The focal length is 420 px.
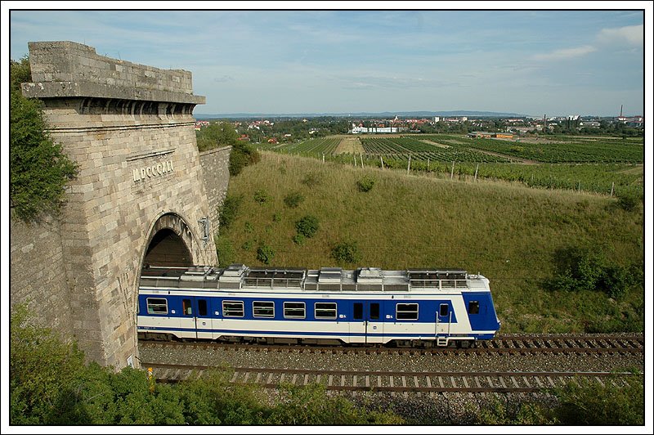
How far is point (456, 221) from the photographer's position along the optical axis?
21172 mm

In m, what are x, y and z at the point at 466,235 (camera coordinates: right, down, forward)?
(6.78, 0.86, 20.44)

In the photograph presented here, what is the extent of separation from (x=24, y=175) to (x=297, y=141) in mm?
72136

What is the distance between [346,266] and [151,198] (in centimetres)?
979

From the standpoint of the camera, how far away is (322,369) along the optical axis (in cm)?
1199

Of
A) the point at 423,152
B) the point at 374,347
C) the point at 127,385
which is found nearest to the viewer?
the point at 127,385

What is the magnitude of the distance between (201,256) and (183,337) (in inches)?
160

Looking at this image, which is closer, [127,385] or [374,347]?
[127,385]

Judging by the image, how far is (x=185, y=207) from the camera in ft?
49.4

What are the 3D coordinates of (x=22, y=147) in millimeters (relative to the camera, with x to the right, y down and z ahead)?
(-6384, -1465, 8805)

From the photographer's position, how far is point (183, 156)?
15.0 m

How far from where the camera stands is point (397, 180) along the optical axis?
79.6 feet

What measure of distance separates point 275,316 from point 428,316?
14.7 ft

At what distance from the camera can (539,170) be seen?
42688 millimetres

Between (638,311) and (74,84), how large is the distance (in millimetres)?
19795

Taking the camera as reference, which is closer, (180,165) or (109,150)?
(109,150)

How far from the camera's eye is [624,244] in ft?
62.1

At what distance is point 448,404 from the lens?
34.6 ft

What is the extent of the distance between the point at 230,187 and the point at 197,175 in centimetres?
777

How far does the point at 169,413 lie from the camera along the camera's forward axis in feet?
26.3

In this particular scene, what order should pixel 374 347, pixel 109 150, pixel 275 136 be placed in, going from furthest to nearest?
pixel 275 136 > pixel 374 347 > pixel 109 150

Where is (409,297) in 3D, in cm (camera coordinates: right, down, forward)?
(236, 229, 1206)

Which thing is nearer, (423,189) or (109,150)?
(109,150)
